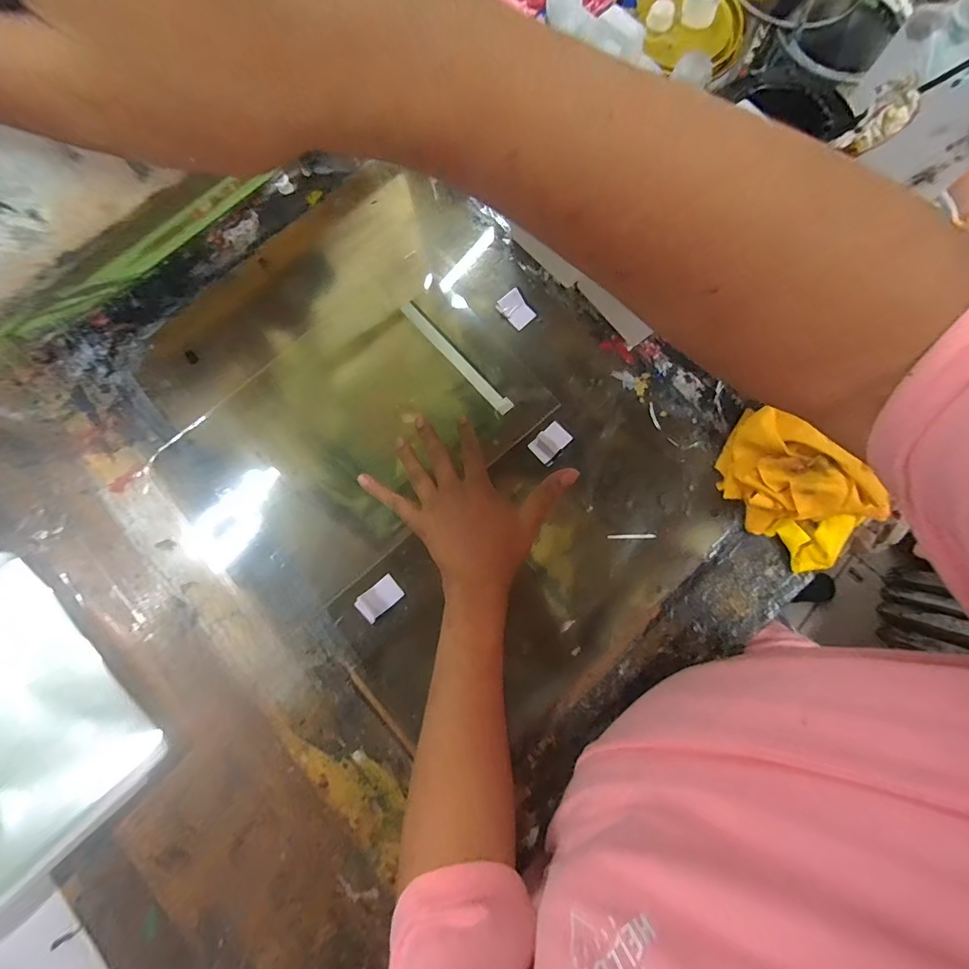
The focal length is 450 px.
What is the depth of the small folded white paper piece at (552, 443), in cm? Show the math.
Opposite edges: (563, 427), (535, 457)
True size ≈ 4.2 cm
Apparent size = √((563 - 535)² + (457 - 427)²) = 41 px
Depth = focal length · true size / apparent size = 450 · 4.2 / 41 = 46.1 cm
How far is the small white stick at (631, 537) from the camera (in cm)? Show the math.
Opposite edges: (607, 537), (657, 536)
True size ≈ 5.0 cm
Apparent size = √((657 - 607)² + (537 - 536)²) = 50 px
Depth = focal length · true size / apparent size = 450 · 5.0 / 50 = 45.0 cm
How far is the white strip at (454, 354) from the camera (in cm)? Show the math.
Opposite edges: (404, 306), (508, 411)
True size ≈ 16.0 cm
Apparent size = √((508 - 404)² + (411 - 306)²) = 148 px
Depth = focal length · true size / apparent size = 450 · 16.0 / 148 = 48.6 cm
